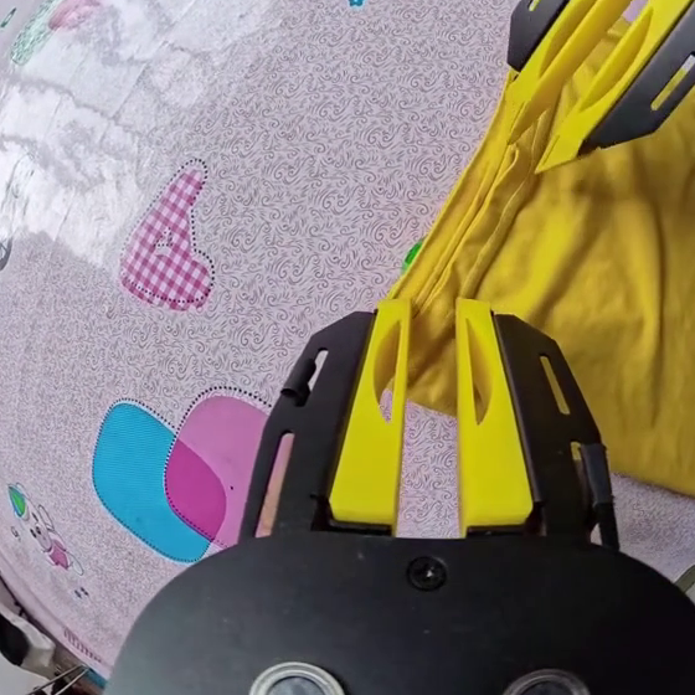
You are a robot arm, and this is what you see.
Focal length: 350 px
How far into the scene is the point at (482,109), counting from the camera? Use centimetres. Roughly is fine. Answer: 17
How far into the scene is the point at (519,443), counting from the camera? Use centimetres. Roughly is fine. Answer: 7
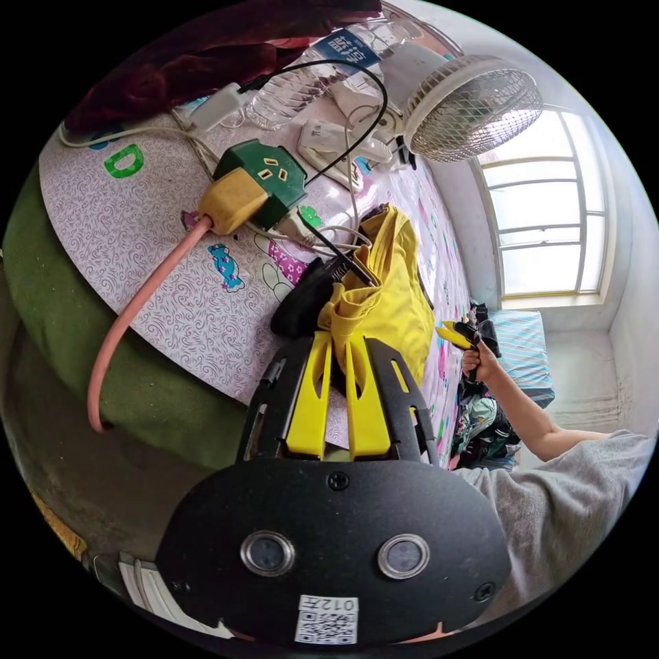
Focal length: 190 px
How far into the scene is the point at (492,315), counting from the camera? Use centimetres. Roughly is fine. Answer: 195
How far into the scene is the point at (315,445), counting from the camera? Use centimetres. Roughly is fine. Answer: 6
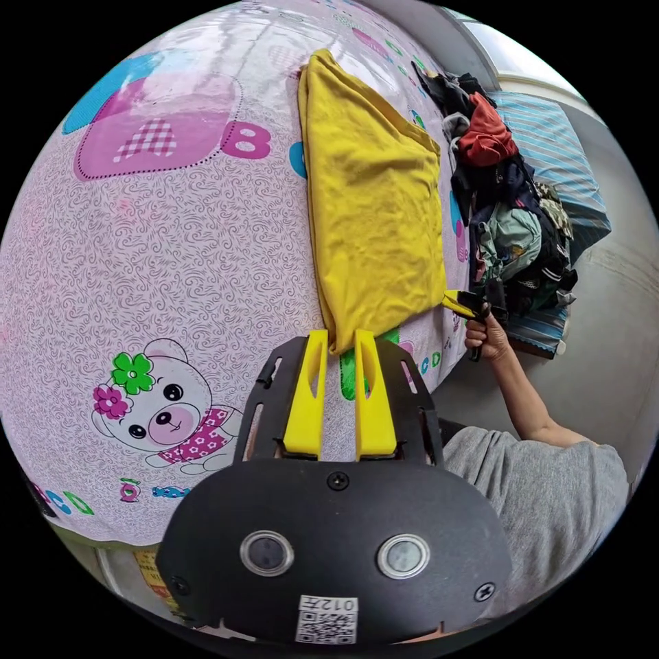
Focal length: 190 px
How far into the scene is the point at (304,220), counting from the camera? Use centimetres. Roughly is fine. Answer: 14
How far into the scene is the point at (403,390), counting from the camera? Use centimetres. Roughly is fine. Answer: 8
